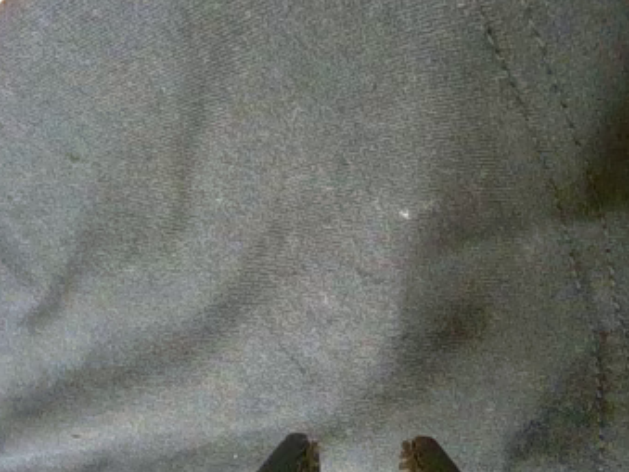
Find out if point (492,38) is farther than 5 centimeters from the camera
yes
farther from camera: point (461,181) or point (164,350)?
point (164,350)
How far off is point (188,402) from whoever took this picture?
18.3 centimeters
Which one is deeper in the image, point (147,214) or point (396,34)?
point (147,214)
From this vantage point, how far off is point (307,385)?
16.1 centimeters
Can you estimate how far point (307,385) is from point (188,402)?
4.4 centimeters
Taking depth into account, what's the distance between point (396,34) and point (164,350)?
11.2 centimeters
